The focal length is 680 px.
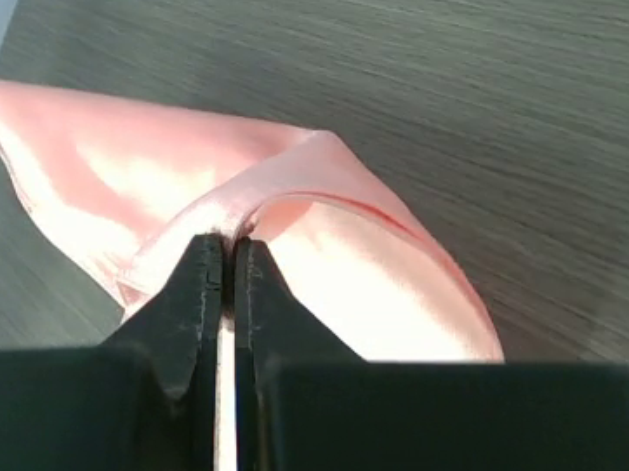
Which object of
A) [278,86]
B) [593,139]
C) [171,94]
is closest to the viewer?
[593,139]

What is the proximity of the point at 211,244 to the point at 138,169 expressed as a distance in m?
0.078

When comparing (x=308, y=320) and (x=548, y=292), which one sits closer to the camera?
(x=308, y=320)

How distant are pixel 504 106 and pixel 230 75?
15.6 centimetres

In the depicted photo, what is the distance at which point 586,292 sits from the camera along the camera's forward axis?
10.00 inches

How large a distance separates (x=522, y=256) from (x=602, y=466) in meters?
0.243

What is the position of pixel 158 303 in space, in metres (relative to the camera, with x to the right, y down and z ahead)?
(-0.024, 0.010, 0.102)

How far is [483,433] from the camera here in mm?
34

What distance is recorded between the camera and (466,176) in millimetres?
284

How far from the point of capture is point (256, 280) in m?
0.113

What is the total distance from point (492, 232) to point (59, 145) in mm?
167

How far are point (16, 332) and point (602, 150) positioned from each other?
0.385 meters

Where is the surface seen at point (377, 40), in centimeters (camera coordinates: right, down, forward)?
(2.9, -9.1, 31.5)

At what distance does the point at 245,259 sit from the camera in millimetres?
127

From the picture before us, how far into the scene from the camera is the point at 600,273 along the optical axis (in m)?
0.252

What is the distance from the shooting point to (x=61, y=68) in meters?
0.467

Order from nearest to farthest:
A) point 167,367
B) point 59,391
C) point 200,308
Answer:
point 59,391 < point 167,367 < point 200,308

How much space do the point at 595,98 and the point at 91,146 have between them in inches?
7.17

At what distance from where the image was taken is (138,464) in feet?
0.130

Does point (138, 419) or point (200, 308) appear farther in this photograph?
point (200, 308)

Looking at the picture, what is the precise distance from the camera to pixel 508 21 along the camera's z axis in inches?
11.01

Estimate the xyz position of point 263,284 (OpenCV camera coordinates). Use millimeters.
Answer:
(-9, 8, 113)

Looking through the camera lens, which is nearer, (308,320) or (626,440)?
(626,440)
